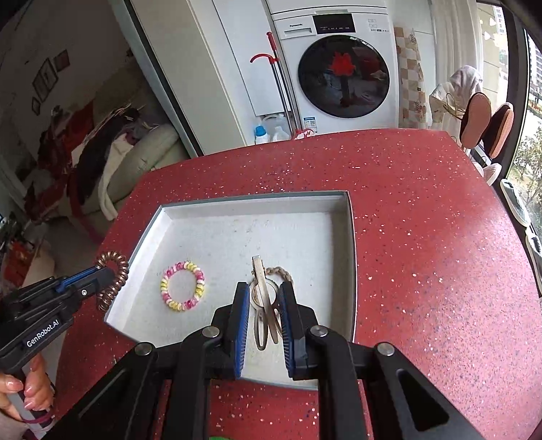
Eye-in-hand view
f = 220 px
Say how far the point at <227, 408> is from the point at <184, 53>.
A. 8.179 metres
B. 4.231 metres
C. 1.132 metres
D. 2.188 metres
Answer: C.
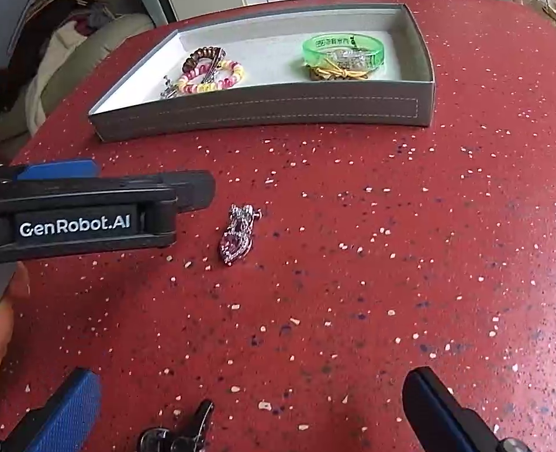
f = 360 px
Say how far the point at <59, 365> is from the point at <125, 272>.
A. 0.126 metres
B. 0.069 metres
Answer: B.
